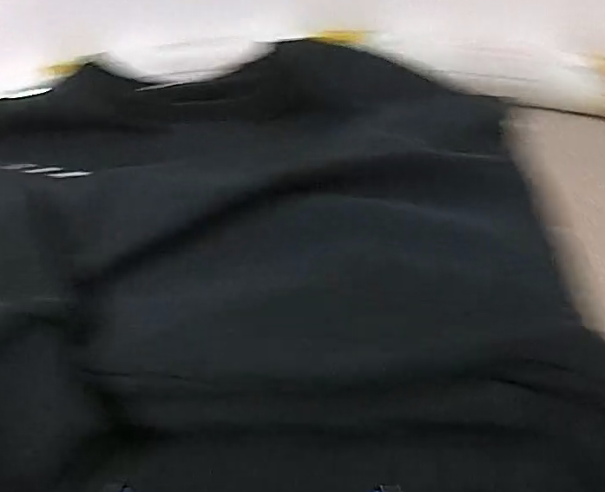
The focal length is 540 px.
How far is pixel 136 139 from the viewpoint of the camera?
1.278ft

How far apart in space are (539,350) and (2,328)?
9.29 inches

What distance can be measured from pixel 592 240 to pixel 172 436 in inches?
11.23

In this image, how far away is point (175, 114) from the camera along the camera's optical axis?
40.2 cm

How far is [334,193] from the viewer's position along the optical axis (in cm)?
29.3

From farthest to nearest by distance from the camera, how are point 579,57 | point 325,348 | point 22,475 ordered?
point 579,57 → point 325,348 → point 22,475

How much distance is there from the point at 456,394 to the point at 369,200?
12.8 centimetres

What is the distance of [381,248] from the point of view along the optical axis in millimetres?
257

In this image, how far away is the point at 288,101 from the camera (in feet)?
1.276

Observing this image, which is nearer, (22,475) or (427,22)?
(22,475)

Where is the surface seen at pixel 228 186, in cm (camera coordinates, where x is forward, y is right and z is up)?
(30.0, -4.1, 3.4)

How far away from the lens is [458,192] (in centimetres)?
29.1

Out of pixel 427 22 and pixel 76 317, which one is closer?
pixel 76 317

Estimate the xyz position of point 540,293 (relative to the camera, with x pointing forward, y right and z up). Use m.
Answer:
(0.219, 0.105, -0.017)

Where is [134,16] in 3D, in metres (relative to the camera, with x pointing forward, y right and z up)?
(0.457, -0.149, 0.223)

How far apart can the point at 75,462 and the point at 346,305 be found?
128mm

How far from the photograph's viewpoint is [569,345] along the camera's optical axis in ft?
0.620

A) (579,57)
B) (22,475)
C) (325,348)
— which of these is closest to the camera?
(22,475)

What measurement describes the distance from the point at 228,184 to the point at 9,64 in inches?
13.38

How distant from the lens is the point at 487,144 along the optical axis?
332 millimetres

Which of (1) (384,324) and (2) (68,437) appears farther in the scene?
(1) (384,324)

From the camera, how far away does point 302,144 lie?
1.148 ft

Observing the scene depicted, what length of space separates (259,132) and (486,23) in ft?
0.796
